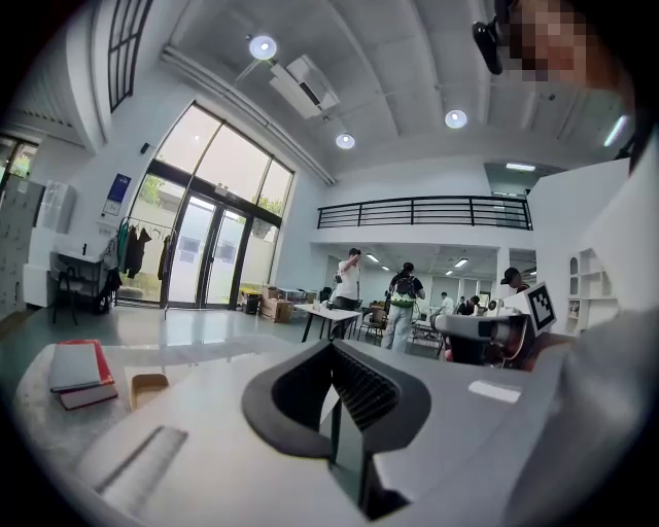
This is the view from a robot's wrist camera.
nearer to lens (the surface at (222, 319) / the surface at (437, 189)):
the surface at (222, 319)
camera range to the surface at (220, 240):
3.06 metres
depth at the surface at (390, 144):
4.05 metres
